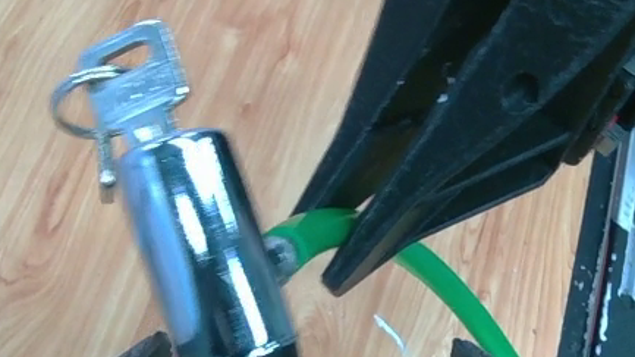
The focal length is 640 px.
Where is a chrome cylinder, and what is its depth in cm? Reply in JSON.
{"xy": [185, 194], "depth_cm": 10.4}
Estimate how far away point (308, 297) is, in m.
0.430
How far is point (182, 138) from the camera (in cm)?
10.7
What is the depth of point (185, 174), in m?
0.105
